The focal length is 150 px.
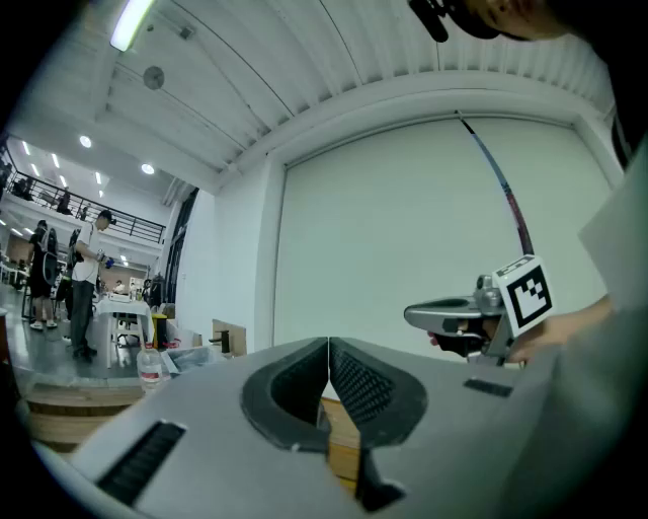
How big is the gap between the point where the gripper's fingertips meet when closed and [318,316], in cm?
91.9

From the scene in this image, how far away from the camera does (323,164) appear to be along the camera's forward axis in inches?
50.28

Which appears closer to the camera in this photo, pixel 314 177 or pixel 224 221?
pixel 314 177

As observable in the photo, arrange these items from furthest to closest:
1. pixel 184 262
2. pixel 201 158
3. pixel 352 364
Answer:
pixel 184 262, pixel 201 158, pixel 352 364

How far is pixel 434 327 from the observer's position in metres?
0.164

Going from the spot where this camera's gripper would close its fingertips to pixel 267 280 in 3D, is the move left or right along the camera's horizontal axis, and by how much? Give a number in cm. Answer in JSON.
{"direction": "left", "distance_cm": 45.3}

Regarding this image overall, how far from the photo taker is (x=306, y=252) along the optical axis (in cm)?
112.2

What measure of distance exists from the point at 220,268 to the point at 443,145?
7.309 ft

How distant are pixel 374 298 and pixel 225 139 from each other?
2245mm

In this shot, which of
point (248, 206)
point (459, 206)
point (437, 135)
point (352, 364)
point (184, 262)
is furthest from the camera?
point (184, 262)

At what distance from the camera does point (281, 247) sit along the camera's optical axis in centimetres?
124.6

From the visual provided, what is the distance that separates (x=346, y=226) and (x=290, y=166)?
3.399 feet

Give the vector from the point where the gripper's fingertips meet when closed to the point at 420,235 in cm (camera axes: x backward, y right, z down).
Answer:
(-68.4, 54.6, -18.5)

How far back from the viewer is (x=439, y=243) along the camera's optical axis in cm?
73.5

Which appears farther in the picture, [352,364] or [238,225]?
[238,225]

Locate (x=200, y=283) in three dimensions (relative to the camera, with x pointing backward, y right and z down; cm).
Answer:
(-155.5, -151.7, 30.5)

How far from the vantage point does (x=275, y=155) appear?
1385 millimetres

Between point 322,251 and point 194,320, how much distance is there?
1863 millimetres

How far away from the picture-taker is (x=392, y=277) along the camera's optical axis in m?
0.822

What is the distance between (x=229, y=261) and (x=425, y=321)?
1518mm

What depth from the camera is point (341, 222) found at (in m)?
1.049

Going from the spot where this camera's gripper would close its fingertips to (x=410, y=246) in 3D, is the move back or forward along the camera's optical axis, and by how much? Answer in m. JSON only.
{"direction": "forward", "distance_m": 0.700}

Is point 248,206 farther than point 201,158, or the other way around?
point 201,158

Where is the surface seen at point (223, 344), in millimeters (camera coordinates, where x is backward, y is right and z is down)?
(-936, -766, 647)

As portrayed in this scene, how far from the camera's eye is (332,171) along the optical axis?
47.45 inches

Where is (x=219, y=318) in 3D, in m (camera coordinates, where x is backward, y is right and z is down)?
(-1.204, -0.987, 0.565)

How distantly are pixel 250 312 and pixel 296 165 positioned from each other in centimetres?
146.8
